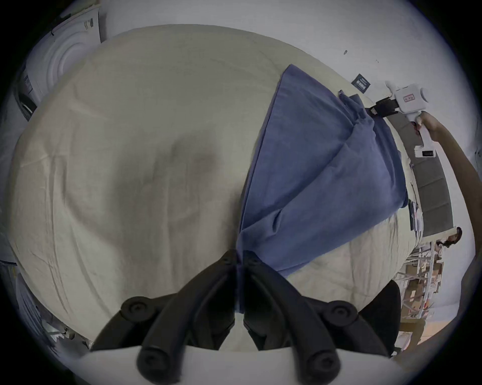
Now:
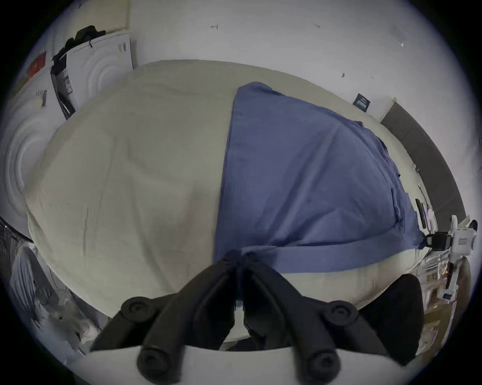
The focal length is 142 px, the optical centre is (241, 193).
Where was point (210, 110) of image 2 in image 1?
[169, 91]
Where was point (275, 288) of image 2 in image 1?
on the gripper
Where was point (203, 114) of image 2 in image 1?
[157, 99]
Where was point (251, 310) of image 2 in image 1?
on the gripper
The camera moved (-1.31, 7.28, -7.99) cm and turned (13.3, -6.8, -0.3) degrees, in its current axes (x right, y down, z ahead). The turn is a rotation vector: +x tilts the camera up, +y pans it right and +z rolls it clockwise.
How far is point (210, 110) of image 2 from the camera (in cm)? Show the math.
Same point in image 1: (169, 91)
Lens distortion: too large to triangulate
Estimated depth ≈ 25.9 cm
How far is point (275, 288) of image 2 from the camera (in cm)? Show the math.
Same point in image 1: it moves with the camera, so can't triangulate
Estimated depth ≈ 6.1 cm
